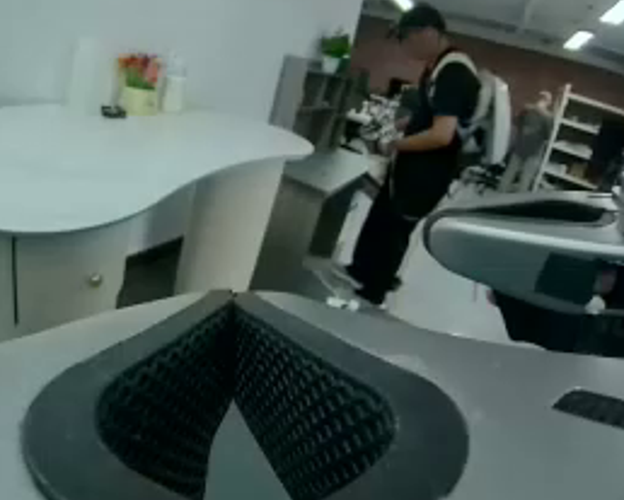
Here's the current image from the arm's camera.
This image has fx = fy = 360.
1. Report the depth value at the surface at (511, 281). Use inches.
The surface at (511, 281) appears at a camera distance of 6.3 in.
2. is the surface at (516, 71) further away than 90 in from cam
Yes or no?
Yes.
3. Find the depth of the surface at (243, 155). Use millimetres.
The range from the camera to the surface at (243, 155) is 917 mm.
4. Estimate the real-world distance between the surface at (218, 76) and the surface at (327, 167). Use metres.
distance from the surface at (218, 76) to the surface at (327, 167) is roughly 0.975 m
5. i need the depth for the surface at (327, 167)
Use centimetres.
The z-distance from the camera to the surface at (327, 167) is 215.8 cm.
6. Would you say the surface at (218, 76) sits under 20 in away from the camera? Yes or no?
No.
